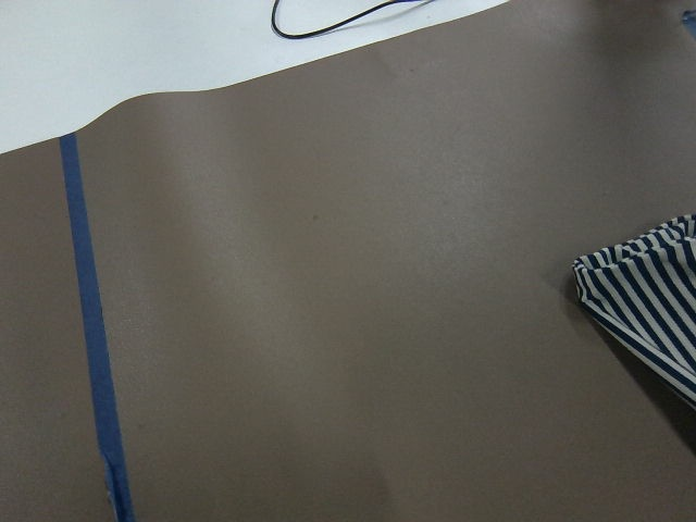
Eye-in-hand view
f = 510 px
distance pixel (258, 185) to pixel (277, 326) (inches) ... 3.4
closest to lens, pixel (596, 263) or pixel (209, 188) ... pixel (596, 263)
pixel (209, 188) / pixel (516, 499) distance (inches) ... 8.5
